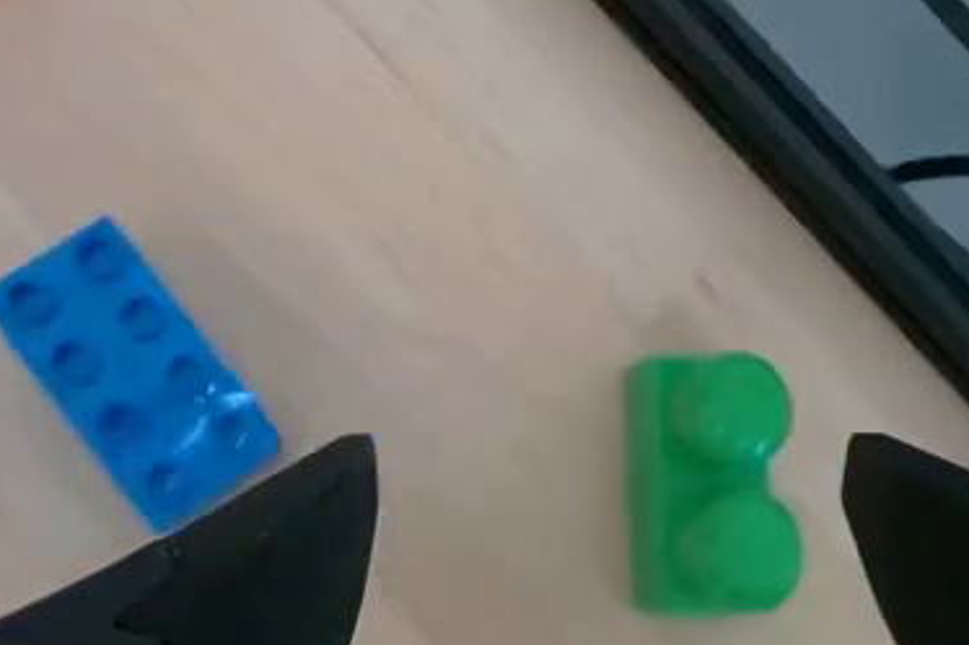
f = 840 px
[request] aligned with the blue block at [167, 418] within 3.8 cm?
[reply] no
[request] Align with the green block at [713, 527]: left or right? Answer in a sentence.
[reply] With the gripper as reference, the green block at [713, 527] sits to the right.
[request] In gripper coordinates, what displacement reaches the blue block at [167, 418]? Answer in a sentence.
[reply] The TCP reaches the blue block at [167, 418] after a tool-frame translation of 8.7 cm left, 2.4 cm down and 6.0 cm forward.
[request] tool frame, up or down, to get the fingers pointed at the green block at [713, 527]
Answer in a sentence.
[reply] In the gripper's own frame, pointing straight at the green block at [713, 527] requires the gripper to move down.
